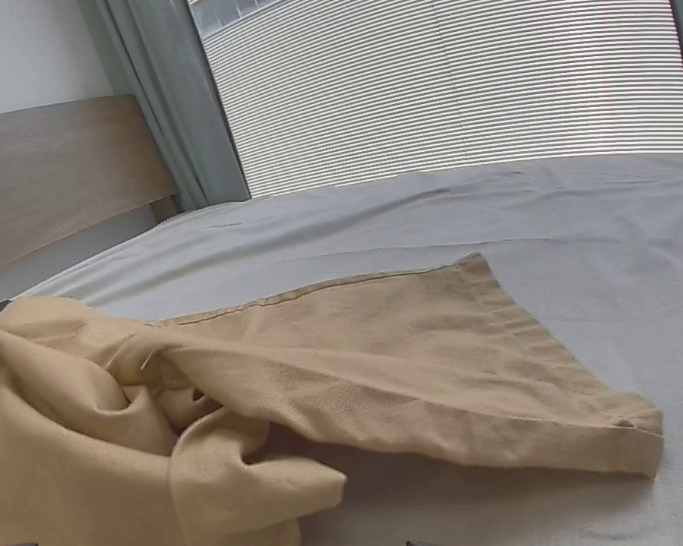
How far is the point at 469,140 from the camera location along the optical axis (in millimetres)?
1100

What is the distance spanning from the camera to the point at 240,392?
10.3 cm

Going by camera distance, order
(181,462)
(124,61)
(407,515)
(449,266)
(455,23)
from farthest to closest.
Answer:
(124,61)
(455,23)
(449,266)
(407,515)
(181,462)

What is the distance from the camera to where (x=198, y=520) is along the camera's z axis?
0.083 meters

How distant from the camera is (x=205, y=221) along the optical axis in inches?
40.33

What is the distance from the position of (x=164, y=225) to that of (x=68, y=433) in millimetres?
1158

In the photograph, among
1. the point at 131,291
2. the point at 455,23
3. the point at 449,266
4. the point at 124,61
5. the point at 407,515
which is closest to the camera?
the point at 407,515

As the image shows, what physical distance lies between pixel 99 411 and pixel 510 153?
1173mm

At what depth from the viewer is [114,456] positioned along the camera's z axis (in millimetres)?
96

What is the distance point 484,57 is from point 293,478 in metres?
1.186

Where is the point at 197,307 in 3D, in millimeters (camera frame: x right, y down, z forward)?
(-148, 33, 391)

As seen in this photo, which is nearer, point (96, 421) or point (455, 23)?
point (96, 421)

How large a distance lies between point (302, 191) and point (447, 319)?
938mm

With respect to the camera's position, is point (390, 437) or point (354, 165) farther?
point (354, 165)

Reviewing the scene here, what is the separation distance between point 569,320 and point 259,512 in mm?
223

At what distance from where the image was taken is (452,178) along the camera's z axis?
2.680 feet

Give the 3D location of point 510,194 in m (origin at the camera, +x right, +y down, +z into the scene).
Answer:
(0.248, -0.117, 0.589)

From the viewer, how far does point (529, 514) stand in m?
0.121

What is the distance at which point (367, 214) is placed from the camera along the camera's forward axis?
2.007 feet

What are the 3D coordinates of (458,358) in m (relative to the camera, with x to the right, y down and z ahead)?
(0.066, 0.045, 0.218)

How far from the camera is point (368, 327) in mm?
273

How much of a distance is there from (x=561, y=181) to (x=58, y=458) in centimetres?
72.5

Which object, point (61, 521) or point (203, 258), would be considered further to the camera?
point (203, 258)
